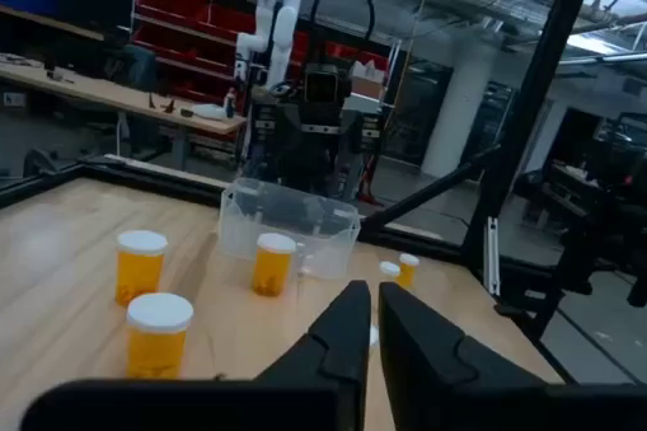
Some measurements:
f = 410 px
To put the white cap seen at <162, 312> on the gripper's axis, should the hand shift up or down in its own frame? Shift down.
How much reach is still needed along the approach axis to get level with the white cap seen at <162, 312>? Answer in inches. 6.3 inches from the fingertips.
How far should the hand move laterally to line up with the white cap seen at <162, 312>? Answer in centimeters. Close to 13.9 centimeters left.
